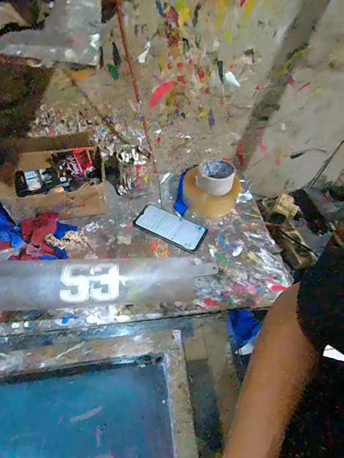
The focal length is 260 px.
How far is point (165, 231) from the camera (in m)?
0.582
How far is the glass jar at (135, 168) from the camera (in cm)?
63.3
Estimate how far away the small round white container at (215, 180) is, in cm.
59.3
